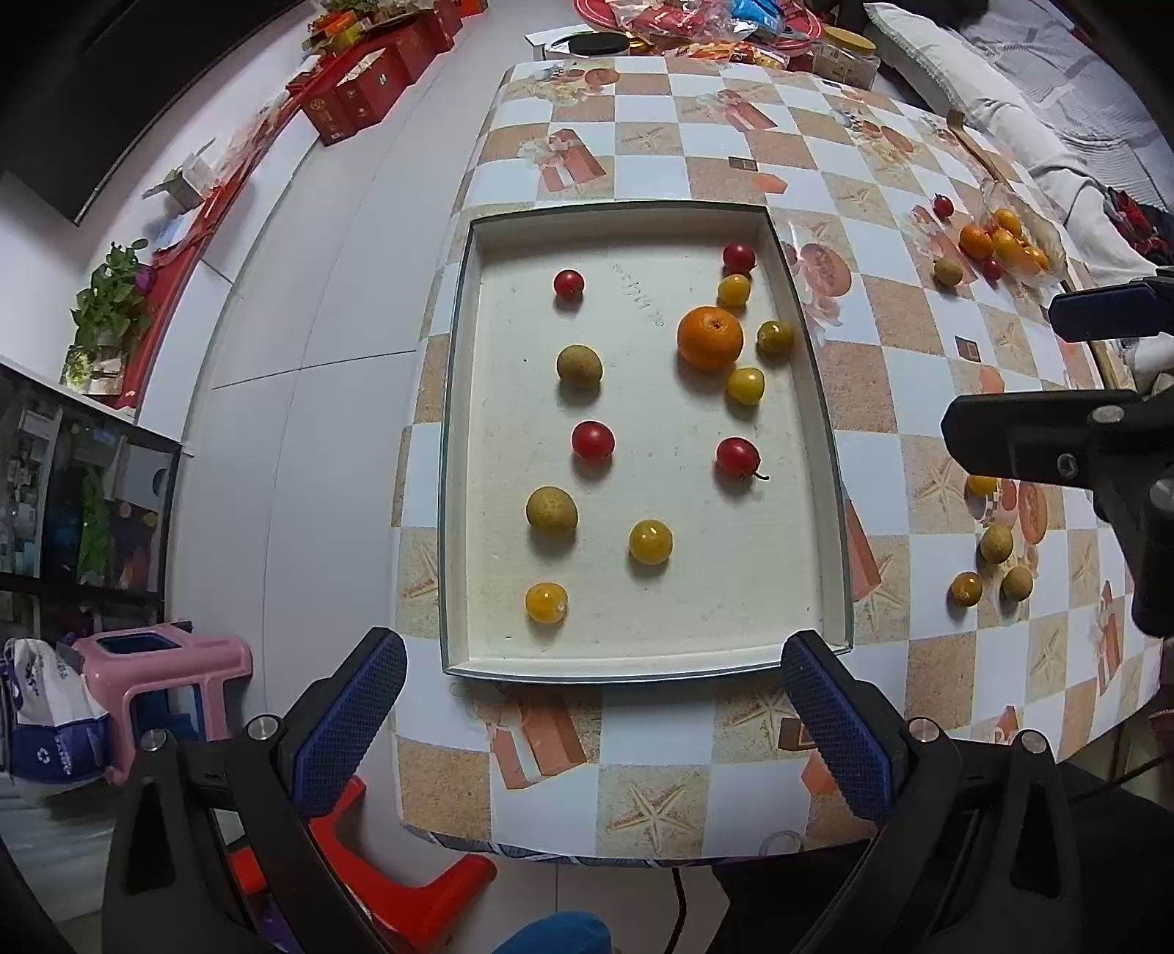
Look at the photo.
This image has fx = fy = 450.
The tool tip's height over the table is 4.5 inches.
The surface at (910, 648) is 0.0 inches above the table.
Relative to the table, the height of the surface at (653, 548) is 0.7 inches.
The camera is 9.8 inches above the table.
